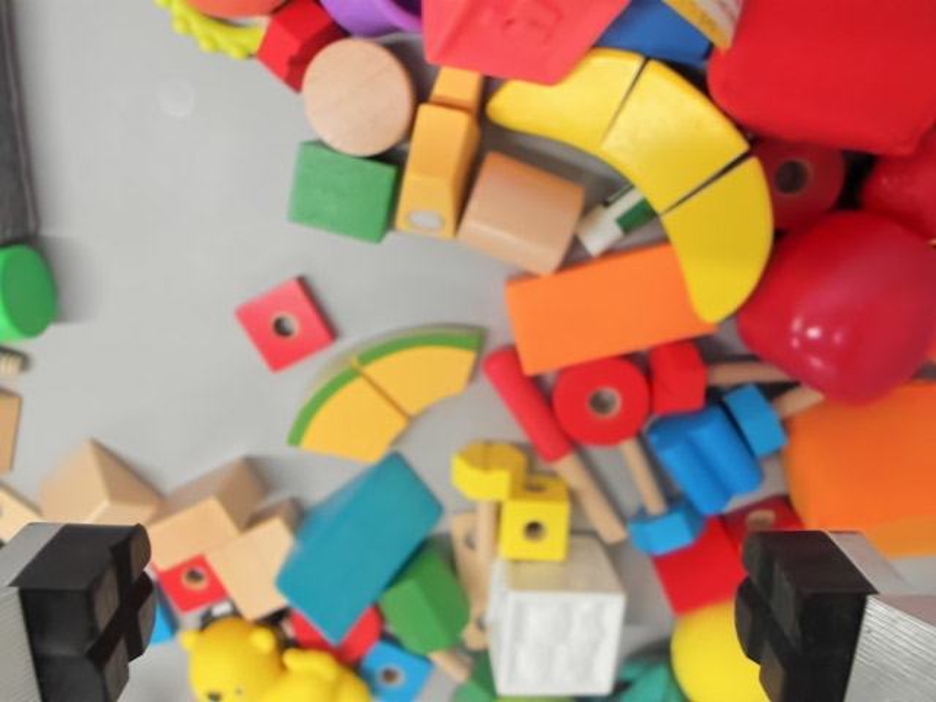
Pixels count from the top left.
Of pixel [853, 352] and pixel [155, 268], pixel [853, 352] is higher.
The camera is 14 in above the work surface.
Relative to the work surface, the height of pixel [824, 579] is 10 in.
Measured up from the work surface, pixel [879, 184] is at 1 in.
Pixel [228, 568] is 1 in above the work surface.
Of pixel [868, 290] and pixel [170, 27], pixel [170, 27] is lower.
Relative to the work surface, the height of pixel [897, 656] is 11 in.
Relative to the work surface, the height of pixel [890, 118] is 2 in.
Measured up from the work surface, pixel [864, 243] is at 2 in.
